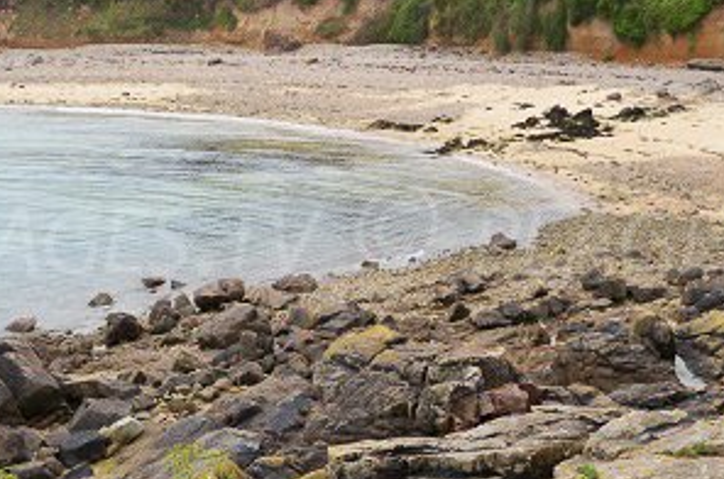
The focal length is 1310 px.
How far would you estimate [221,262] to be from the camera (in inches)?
989

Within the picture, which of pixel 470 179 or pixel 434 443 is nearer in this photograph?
pixel 434 443

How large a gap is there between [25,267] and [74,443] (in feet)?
41.8

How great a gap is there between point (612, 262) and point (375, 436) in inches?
373

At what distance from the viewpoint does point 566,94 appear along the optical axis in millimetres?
42976

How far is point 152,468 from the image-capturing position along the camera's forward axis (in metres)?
12.3

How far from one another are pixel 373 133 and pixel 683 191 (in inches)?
632

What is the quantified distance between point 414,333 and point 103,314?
678 cm

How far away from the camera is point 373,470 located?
409 inches

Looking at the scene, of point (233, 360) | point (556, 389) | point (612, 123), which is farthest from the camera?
point (612, 123)

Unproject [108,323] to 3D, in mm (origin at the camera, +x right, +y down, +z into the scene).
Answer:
(-3675, 1236, 19390)

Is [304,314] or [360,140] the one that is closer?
[304,314]

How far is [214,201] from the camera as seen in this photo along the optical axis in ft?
105

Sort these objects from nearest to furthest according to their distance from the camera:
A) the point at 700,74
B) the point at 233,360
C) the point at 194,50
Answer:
1. the point at 233,360
2. the point at 700,74
3. the point at 194,50

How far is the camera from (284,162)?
37.4 meters

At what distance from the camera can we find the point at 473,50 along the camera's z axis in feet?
192

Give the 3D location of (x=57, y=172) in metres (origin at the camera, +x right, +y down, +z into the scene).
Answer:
(-8.58, -1.89, 37.90)

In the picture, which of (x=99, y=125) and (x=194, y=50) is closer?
(x=99, y=125)

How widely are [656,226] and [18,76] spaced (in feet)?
155

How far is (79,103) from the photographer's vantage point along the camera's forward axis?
55659 mm

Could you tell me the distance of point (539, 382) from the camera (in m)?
13.6

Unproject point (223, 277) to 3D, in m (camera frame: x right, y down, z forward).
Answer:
(-2.47, 0.69, 23.73)

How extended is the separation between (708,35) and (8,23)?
153 feet
